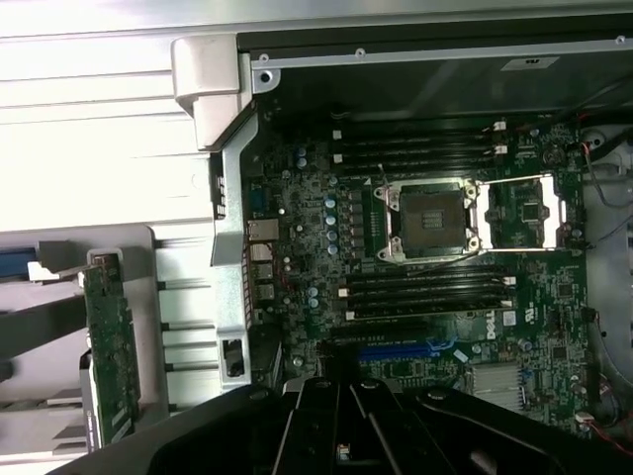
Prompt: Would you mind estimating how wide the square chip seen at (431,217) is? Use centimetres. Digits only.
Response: 5.8

